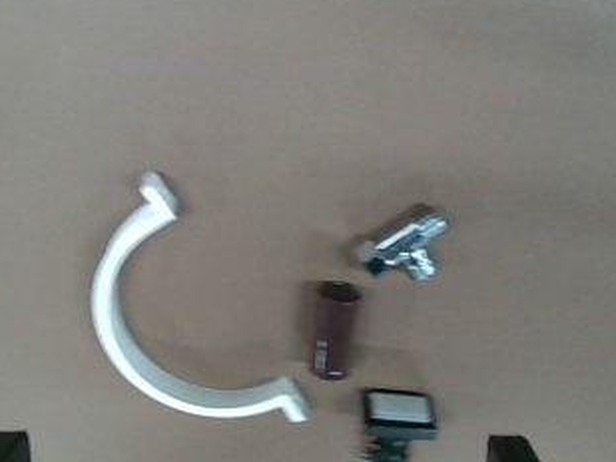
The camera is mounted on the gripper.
Q1. I want to know how far the spot at pixel 110,419 is from the camera.
A1. 0.567 meters

Q2. closest to cam between the spot at pixel 459,403 and the spot at pixel 429,32?
A2. The spot at pixel 429,32

Q3. Estimate how far from the lens the spot at pixel 569,273 is.
A3. 0.529 meters

